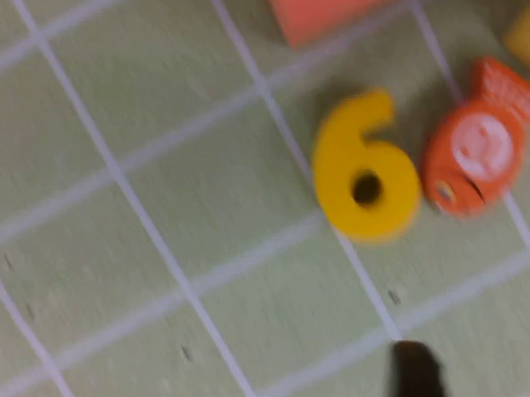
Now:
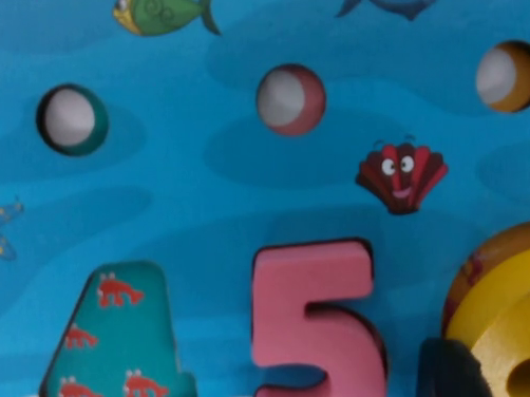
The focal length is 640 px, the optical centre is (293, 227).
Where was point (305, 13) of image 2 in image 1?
out of view
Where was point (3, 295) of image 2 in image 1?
out of view
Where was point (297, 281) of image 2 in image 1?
out of view
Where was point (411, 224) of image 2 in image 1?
out of view
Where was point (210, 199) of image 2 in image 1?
out of view
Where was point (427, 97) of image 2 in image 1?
out of view
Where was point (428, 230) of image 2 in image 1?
out of view
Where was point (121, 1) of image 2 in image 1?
out of view
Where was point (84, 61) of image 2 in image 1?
out of view
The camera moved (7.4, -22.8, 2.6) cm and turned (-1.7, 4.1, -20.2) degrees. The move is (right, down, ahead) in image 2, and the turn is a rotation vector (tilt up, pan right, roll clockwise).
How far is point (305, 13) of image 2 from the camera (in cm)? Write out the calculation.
Same point in image 1: out of view, so can't triangulate
Depth by eye ~ 11.6 cm
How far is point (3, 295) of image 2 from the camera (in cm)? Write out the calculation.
Same point in image 1: out of view, so can't triangulate
Depth by eye ~ 12.4 cm
